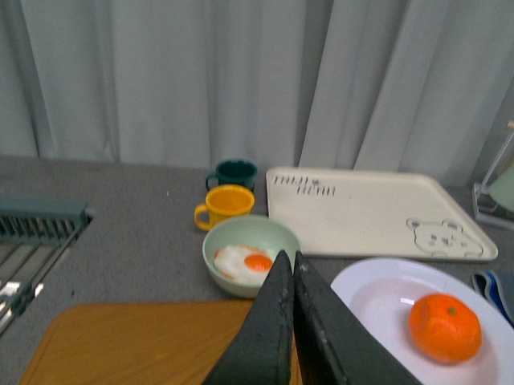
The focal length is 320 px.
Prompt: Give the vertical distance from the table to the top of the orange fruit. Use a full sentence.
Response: Measured up from the table, the highest point of the orange fruit is at 63 mm.

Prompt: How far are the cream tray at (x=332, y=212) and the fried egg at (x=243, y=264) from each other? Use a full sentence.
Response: The direct distance between the cream tray at (x=332, y=212) and the fried egg at (x=243, y=264) works out to 241 mm.

